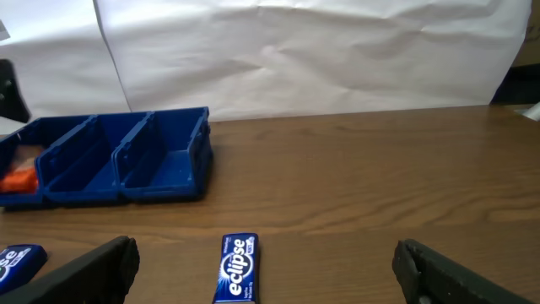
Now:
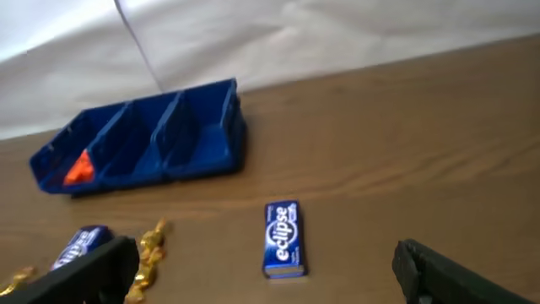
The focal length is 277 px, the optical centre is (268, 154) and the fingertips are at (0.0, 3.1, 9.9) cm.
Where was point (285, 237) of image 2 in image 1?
[240, 271]
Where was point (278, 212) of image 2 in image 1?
[236, 244]
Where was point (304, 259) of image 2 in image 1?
[257, 296]
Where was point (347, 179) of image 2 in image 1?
[306, 217]
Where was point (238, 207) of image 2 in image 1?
[194, 236]
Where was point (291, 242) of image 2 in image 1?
[245, 277]
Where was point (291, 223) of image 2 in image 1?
[247, 256]
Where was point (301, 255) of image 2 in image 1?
[254, 291]
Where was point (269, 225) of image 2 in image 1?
[225, 256]
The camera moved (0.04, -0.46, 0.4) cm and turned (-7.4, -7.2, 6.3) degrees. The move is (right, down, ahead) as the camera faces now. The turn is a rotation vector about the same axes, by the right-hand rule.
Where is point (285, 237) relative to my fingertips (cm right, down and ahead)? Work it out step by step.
Same point in image 1: (240, 271)
Lens distortion: small
Corrected for the turn = (240, 271) rotated by (7.4, 7.2, -6.3) degrees = (286, 231)
Parallax in y = 231 - 237 = -6 px, too small to triangulate
Depth by eye ≈ 26.5 cm
Right of the camera = (x - centre x) * depth / focal length = (285 - 268) * 26.5 / 277 = 1.6 cm
Down from the camera = (y - centre y) * depth / focal length = (237 - 154) * 26.5 / 277 = 7.9 cm
Offset = (right, down, depth) - fingertips = (1.6, 7.9, 26.5) - (0.0, 3.1, 9.9) = (1.6, 4.8, 16.6) cm
Between the fingers? no
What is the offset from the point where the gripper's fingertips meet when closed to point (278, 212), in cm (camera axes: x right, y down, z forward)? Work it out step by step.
Same point in image 1: (236, 244)
Lens distortion: small
Corrected for the turn = (236, 244) rotated by (7.4, 7.2, -6.3) degrees = (279, 207)
Parallax in y = 207 - 212 = -5 px, too small to triangulate
Depth by eye ≈ 29.0 cm
Right of the camera = (x - centre x) * depth / focal length = (278 - 268) * 29.0 / 277 = 1.0 cm
Down from the camera = (y - centre y) * depth / focal length = (212 - 154) * 29.0 / 277 = 6.1 cm
Offset = (right, down, depth) - fingertips = (1.0, 6.1, 29.0) - (0.0, 3.1, 9.9) = (1.0, 3.0, 19.1) cm
Between the fingers? no
